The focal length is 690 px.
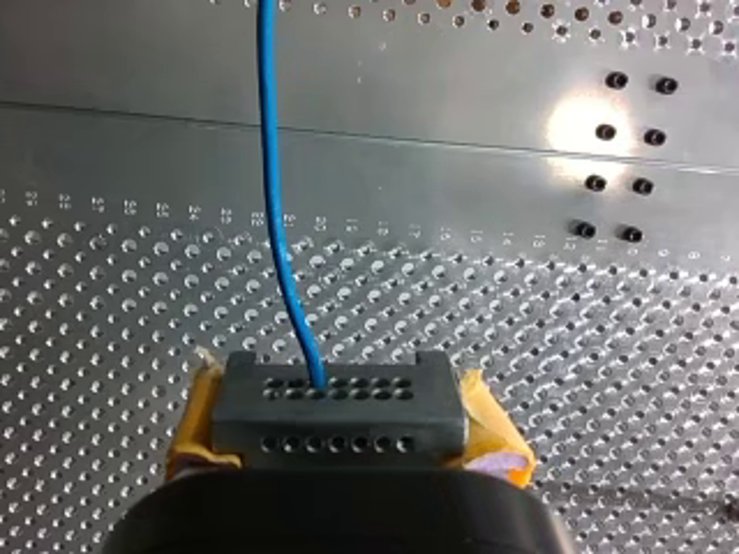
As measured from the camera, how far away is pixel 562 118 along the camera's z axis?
433mm

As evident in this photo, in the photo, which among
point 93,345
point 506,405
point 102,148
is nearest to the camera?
point 102,148

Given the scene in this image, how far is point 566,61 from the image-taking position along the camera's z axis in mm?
424

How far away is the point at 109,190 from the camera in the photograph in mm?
426

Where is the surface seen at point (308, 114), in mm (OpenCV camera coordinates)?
(-37, -98, 421)

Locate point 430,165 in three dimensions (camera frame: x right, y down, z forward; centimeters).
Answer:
(3.8, -6.9, 43.5)

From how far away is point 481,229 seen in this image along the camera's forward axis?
44.9 cm

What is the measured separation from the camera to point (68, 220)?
429mm

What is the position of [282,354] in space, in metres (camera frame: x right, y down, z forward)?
(-0.058, 0.052, 0.463)

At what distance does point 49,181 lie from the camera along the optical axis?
42.2 cm

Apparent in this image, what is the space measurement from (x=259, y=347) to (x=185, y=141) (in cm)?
14.1

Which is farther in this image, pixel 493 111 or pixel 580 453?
pixel 580 453

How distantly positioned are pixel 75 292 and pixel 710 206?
0.408m

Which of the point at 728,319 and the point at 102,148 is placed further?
the point at 728,319

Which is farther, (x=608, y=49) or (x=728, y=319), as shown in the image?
(x=728, y=319)

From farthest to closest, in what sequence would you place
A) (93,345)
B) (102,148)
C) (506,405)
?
(506,405), (93,345), (102,148)

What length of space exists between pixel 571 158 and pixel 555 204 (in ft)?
0.096

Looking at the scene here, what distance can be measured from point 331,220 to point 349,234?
0.049ft

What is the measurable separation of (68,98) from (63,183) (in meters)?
0.051

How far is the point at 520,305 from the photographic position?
0.465 meters

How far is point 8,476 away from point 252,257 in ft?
0.781

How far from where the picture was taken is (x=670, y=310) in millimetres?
472

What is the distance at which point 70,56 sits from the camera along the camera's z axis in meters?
0.403
